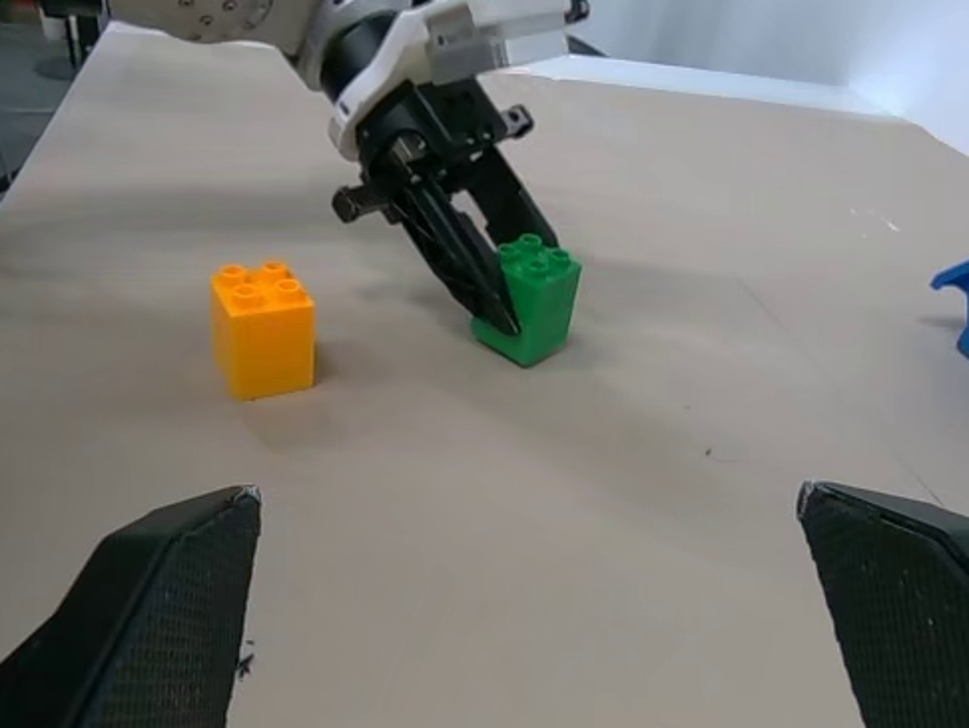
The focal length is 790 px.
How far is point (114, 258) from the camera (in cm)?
35.6
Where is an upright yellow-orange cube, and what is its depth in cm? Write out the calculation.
Location: (262, 328)
Edges: (259, 266), (268, 396)
Size in the image = sqrt((268 - 259)^2 + (396 - 266)^2) = 130 px
Physical size: about 4.9 cm
Distance = focal length * physical size / size in the image = 790 * 4.9 / 130 = 29.8 cm
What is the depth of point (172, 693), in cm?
7.2
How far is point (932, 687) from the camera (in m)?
0.075
